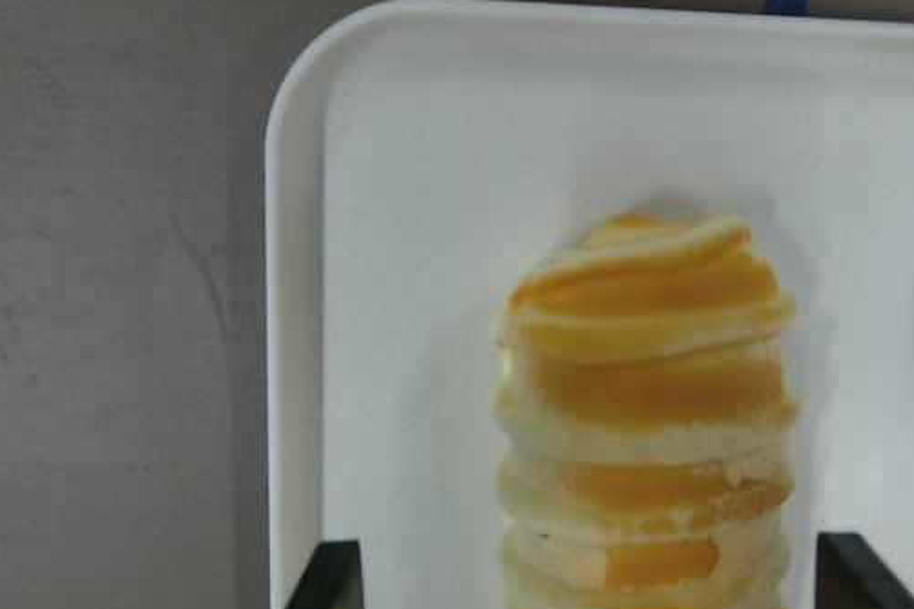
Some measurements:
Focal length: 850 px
To center the bread at (644, 420) on the gripper's axis, what sideways and vertical motion is required?
right 0.012 m, then up 0.025 m
